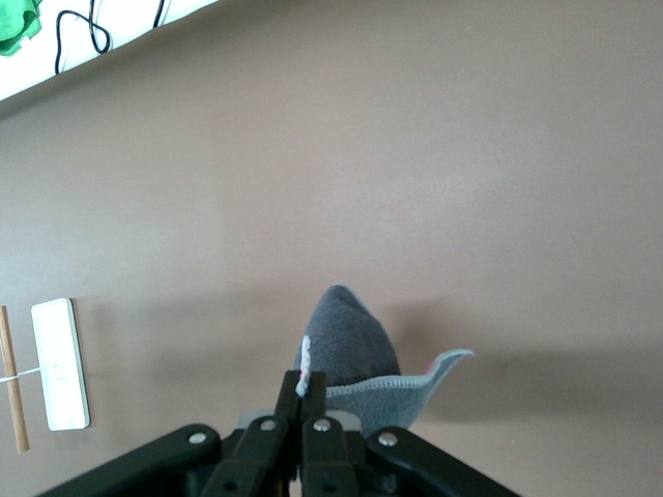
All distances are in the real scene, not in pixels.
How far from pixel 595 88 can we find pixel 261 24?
438 millimetres

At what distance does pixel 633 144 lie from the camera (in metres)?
0.403

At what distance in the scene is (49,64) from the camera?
2.477ft

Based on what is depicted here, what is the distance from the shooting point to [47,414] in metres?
0.767

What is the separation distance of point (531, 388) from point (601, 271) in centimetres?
14.6

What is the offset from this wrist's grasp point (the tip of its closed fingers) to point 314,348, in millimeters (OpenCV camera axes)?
(1, -9, 42)

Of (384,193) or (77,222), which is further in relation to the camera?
(77,222)

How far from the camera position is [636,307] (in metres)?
0.403

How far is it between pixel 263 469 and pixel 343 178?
458 millimetres

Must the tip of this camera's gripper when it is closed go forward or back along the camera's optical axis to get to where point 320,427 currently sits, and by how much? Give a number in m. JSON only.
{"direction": "back", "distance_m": 0.048}

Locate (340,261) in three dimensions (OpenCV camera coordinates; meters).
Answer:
(0.008, 0.015, 0.528)

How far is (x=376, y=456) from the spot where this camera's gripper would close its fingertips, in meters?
0.063

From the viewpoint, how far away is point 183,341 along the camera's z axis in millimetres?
638

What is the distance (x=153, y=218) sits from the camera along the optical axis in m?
0.659

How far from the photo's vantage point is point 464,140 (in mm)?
466

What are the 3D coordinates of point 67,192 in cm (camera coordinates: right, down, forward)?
(-50.0, -10.9, 74.5)

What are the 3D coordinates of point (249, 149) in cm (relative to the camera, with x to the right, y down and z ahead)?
(-12.4, -14.7, 58.3)

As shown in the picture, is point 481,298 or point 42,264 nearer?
point 481,298

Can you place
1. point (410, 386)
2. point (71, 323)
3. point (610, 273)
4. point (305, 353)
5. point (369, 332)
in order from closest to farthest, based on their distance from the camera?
point (305, 353) → point (410, 386) → point (369, 332) → point (610, 273) → point (71, 323)

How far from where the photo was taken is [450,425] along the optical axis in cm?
47.5

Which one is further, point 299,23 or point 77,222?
point 77,222

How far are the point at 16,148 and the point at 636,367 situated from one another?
42.77 inches

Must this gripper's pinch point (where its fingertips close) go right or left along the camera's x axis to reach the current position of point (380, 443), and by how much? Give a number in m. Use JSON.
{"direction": "right", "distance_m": 0.023}

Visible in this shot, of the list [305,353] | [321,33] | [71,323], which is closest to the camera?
[305,353]

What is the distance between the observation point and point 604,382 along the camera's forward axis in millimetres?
414

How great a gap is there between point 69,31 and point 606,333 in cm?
96.5

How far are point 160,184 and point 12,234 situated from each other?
0.414 meters
